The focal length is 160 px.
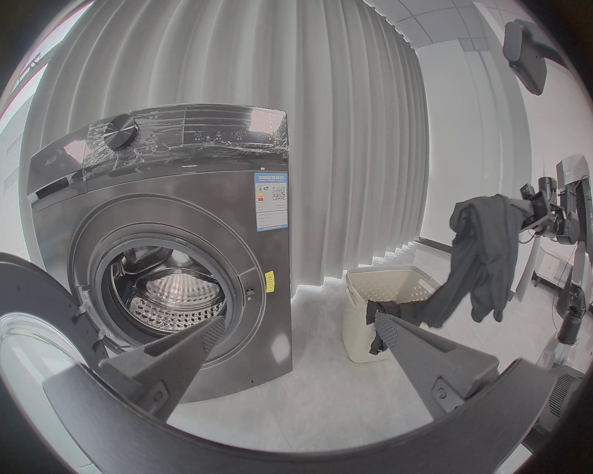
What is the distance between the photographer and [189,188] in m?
0.226

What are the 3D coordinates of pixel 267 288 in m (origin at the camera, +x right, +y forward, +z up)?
(-0.064, 0.352, -0.116)

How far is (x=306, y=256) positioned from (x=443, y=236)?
6.582 feet

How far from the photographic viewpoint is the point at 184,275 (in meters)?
0.522

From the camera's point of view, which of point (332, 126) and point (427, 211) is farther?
point (427, 211)

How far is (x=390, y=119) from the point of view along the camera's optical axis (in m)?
1.053

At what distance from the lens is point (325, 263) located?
1.039 meters

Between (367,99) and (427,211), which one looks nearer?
(367,99)

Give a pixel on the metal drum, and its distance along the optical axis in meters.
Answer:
[166,289], 0.477 meters

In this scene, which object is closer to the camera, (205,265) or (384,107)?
(205,265)

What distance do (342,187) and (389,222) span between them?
720mm

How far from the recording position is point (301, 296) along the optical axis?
40.07 inches

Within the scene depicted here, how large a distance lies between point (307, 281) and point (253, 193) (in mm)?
916

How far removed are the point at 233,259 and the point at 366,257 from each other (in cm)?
127.8

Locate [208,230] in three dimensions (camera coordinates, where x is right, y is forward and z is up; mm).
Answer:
(-157, 266, 11)

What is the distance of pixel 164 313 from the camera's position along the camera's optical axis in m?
0.386

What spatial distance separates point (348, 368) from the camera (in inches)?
20.85

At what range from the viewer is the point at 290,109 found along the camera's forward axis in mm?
633
